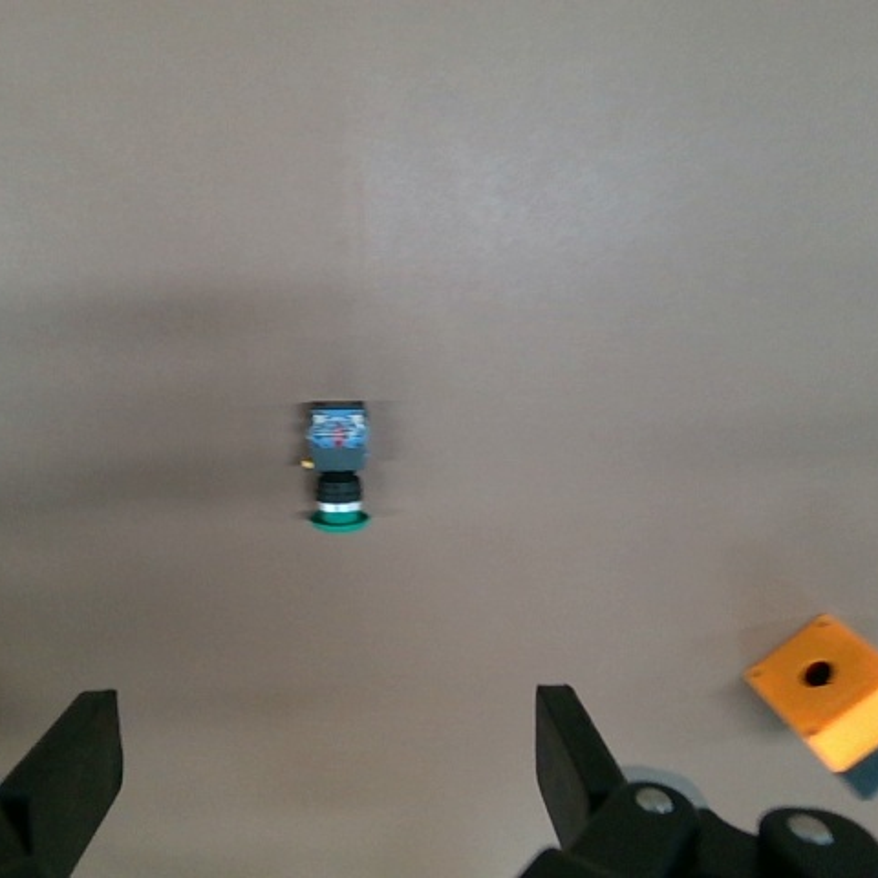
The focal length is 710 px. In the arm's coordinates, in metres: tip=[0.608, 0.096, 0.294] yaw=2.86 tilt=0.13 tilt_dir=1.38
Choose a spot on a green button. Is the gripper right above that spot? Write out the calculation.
Green button: at (337, 480)
Going straight down, the gripper lands at: (348, 432)
Offset right in the picture ~ -0.007 m
Offset up in the picture ~ -0.031 m
Picture right, in the arm's axes = (cos(yaw), sin(yaw)) = (cos(2.86), sin(2.86)) = (-0.961, 0.278)
Picture up, in the arm's axes = (-sin(yaw), cos(yaw)) = (-0.278, -0.961)
Move = offset right * picture right + offset up * picture up = -0.007 * (-0.961, 0.278) + (-0.031) * (-0.278, -0.961) = (0.015, 0.028) m
Target = tip + move = (0.608, 0.096) + (0.015, 0.028) = (0.623, 0.124) m
Distance to move = sqrt(0.015**2 + 0.028**2) = 0.032 m
Lined up (within 0.02 m)? 0.032 >= 0.02, so no
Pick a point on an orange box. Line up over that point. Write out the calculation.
Orange box: at (845, 695)
Going straight down, the gripper lands at: (348, 432)
Offset right in the picture ~ 0.313 m
Offset up in the picture ~ -0.169 m
Picture right, in the arm's axes = (cos(yaw), sin(yaw)) = (cos(2.86), sin(2.86)) = (-0.961, 0.278)
Picture up, in the arm's axes = (-sin(yaw), cos(yaw)) = (-0.278, -0.961)
Move = offset right * picture right + offset up * picture up = 0.313 * (-0.961, 0.278) + (-0.169) * (-0.278, -0.961) = (-0.254, 0.249) m
Target = tip + move = (0.608, 0.096) + (-0.254, 0.249) = (0.354, 0.345) m
Distance to move = sqrt((-0.254)**2 + 0.249**2) = 0.356 m
Already lined up (within 0.02 m)? 0.356 >= 0.02, so no
